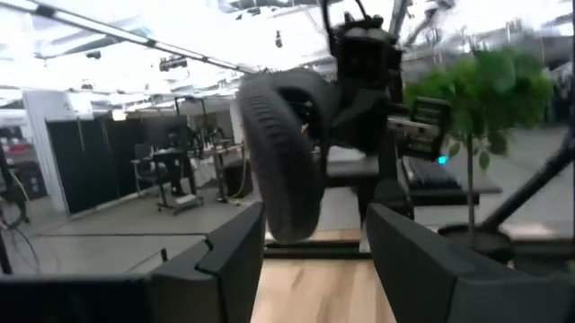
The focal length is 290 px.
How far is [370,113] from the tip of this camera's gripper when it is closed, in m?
0.18

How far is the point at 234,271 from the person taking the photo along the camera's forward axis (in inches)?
2.67

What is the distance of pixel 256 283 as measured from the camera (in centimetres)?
9.0

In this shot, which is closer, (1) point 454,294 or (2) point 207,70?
(1) point 454,294

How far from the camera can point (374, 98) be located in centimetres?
26.3

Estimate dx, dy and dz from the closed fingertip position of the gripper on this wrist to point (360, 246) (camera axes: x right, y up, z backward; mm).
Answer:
(168, -189, -623)

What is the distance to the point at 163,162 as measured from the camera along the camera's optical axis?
4.57m

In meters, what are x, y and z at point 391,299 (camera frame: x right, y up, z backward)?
(0.030, -0.040, -0.086)

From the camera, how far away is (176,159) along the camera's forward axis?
4582mm

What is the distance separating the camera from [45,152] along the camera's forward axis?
13.532ft

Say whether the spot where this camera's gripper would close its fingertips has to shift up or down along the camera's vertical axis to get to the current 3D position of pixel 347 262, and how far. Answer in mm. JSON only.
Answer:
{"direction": "down", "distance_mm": 215}

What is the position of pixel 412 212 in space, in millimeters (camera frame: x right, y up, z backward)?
(270, -106, -637)

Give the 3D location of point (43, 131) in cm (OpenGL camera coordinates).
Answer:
(-350.5, 46.6, -408.8)

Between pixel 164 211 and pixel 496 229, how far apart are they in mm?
4714

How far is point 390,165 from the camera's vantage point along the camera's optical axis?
2.127 ft

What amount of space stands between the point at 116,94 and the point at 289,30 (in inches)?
116.15

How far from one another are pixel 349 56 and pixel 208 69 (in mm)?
5063

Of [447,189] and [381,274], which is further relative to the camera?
[447,189]

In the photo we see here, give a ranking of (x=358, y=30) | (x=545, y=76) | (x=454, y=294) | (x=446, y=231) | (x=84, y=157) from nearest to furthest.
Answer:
1. (x=454, y=294)
2. (x=358, y=30)
3. (x=545, y=76)
4. (x=446, y=231)
5. (x=84, y=157)

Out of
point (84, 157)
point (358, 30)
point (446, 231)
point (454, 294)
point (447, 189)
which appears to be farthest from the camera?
point (84, 157)

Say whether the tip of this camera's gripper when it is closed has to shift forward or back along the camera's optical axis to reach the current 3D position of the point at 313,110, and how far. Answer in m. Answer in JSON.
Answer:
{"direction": "forward", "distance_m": 0.084}

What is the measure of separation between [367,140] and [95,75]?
5.35m

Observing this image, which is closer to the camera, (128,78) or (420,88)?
(420,88)

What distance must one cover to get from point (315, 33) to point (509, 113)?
4621mm

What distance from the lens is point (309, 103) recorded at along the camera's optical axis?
0.633ft

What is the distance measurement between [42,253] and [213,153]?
2.48 m

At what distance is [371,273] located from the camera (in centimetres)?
63.0
